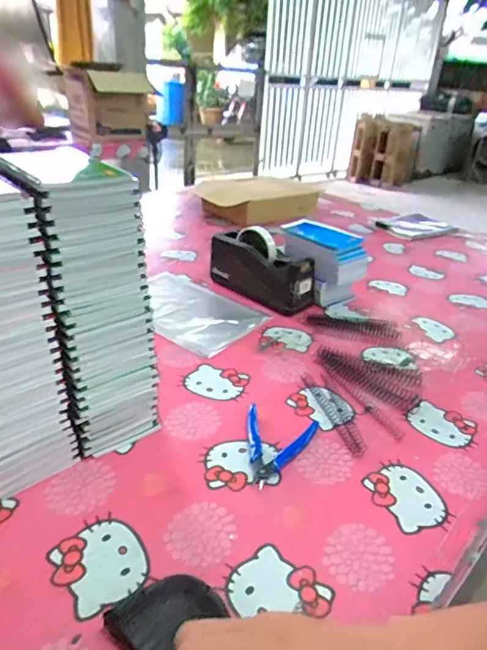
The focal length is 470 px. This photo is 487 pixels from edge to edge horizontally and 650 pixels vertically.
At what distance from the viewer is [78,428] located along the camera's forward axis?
47.5cm

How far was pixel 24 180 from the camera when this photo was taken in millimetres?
369

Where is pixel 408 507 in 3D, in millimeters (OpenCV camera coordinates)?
(169, 186, 478)

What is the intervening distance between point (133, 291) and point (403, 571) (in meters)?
0.36

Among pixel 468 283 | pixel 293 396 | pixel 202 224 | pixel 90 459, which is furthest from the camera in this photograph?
pixel 202 224

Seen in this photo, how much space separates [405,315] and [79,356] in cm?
60.2

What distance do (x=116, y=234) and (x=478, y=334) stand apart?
655mm

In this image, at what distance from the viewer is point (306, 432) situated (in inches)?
22.15

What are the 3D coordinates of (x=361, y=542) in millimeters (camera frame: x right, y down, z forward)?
(111, 204, 438)

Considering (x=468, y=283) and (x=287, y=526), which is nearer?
(x=287, y=526)

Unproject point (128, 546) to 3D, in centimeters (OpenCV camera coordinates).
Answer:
(-10.2, 19.6, 41.4)

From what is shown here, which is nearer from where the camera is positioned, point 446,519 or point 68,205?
point 68,205

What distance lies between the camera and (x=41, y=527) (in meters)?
0.42

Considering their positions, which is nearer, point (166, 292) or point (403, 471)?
point (403, 471)

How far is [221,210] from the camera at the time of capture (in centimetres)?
122.6

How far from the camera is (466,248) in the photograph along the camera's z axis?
3.859 feet

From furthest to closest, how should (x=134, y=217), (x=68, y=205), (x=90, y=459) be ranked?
(x=90, y=459) → (x=134, y=217) → (x=68, y=205)

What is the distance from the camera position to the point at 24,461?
448 millimetres

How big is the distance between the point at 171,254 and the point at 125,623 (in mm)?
766

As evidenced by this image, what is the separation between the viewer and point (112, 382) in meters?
0.47

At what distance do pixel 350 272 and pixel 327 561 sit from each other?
20.11 inches

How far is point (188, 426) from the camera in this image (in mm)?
555

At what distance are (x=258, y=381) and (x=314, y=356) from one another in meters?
0.10
